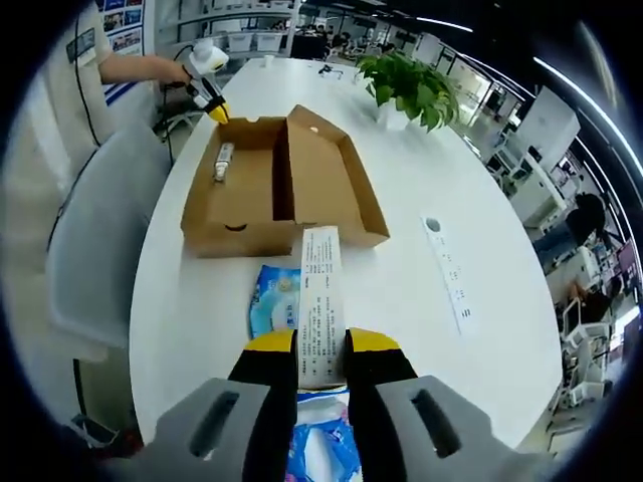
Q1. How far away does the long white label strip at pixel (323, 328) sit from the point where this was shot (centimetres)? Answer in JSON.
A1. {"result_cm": 10.8}

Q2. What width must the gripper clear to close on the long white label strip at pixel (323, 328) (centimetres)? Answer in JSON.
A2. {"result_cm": 2.4}

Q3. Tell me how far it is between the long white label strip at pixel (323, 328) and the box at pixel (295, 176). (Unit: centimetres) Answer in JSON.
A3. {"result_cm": 25.0}

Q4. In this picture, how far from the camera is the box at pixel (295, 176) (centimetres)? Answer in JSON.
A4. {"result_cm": 30.9}

